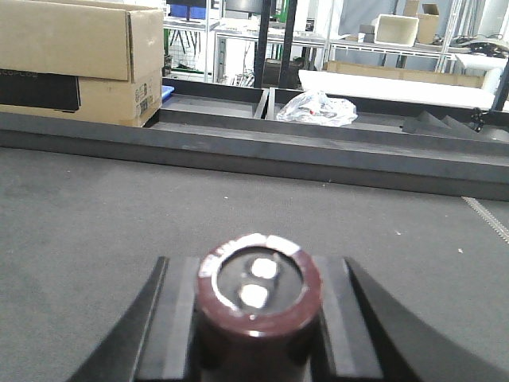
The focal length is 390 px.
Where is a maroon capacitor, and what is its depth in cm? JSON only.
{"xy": [258, 282], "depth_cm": 9.0}
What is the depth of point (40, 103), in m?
0.812
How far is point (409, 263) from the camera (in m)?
0.583
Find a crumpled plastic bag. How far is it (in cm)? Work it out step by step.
Location: (318, 108)
Opposite edges: (286, 104), (355, 111)
Apparent span = sqrt((355 - 286)^2 + (111 - 104)^2) = 69 px
Physical span ≈ 26.7 cm
Distance = focal length * physical span / apparent span = 390 * 26.7 / 69 = 150.9 cm
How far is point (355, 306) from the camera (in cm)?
9.0
